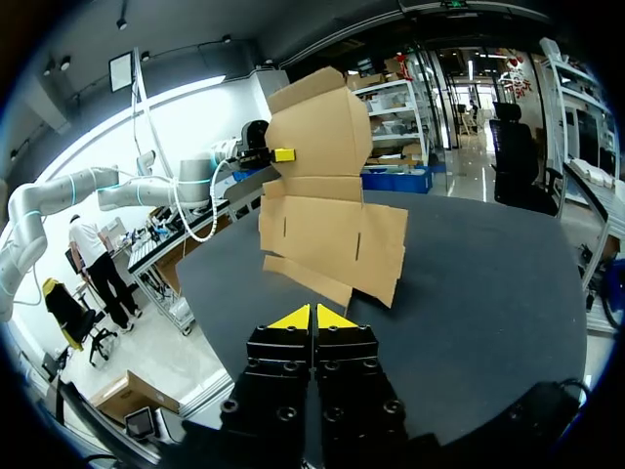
What's the depth of the spot at column 383, row 182 in this frame?
[A] 1.32 m
[B] 2.46 m
[C] 4.57 m
[D] 8.49 m
Answer:
[B] 2.46 m
What depth would a depth sensor at the camera report for the spot at column 423, row 109?
[A] 0.92 m
[B] 1.99 m
Answer:
[B] 1.99 m
Please report the distance between the lens and the spot at column 170, row 299.
[A] 3.60 m
[B] 1.52 m
[C] 0.99 m
[D] 2.34 m
Answer:
[B] 1.52 m
In this picture, how far from the camera is the spot at column 186, row 265?
[A] 0.21 m
[B] 1.20 m
[C] 0.67 m
[D] 0.37 m
Answer:
[C] 0.67 m
Estimate the distance between the camera and the spot at column 195, row 316.
[A] 0.19 m
[B] 0.41 m
[C] 0.89 m
[D] 0.08 m
Answer:
[B] 0.41 m
